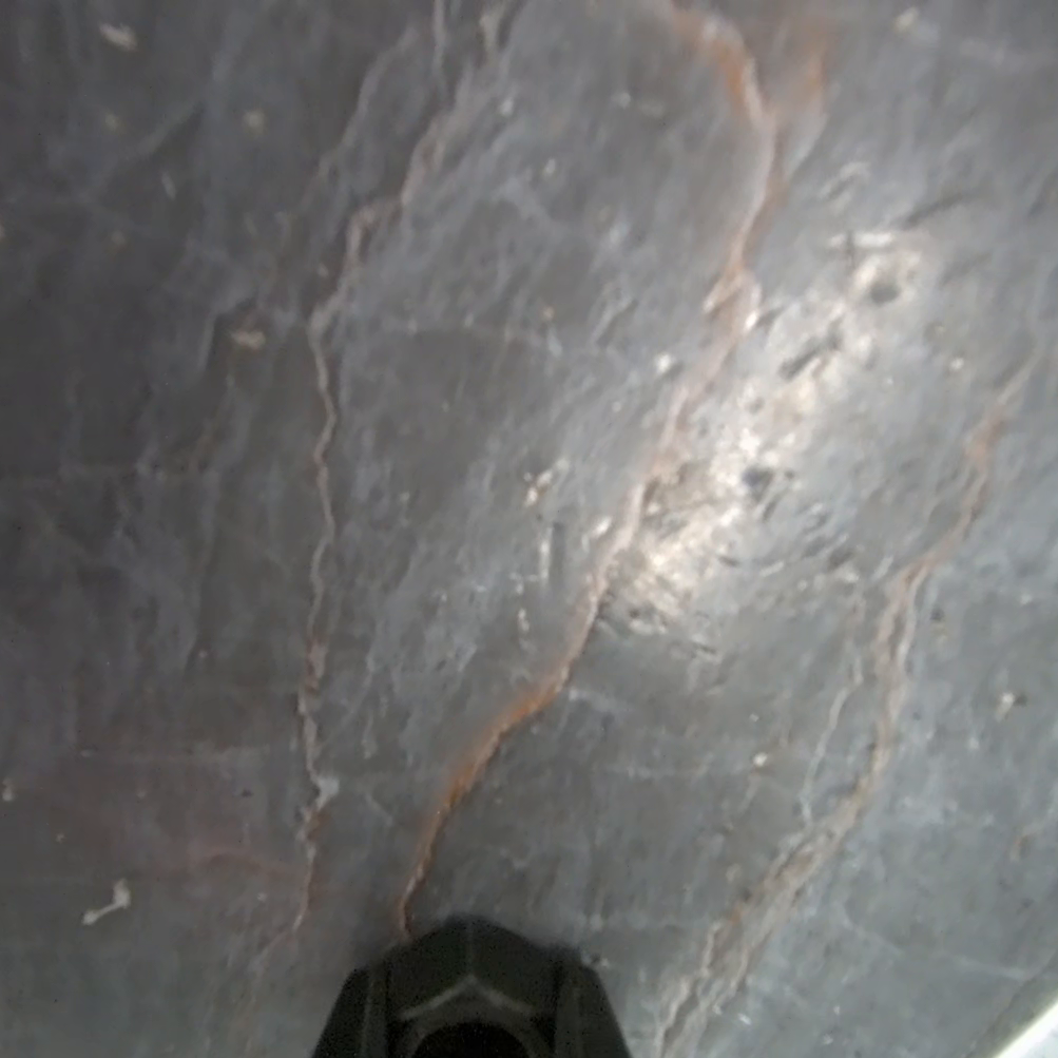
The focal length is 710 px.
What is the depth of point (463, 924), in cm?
9.1
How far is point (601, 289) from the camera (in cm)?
7.0
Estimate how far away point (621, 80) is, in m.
0.06
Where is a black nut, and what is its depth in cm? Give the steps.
Pixel: (473, 978)
Endpoints: (393, 1023), (552, 1023)
Apparent size = 552 - 393 = 159 px
Actual size ≈ 1.9 cm
Depth = focal length * actual size / apparent size = 710 * 1.9 / 159 = 8.5 cm
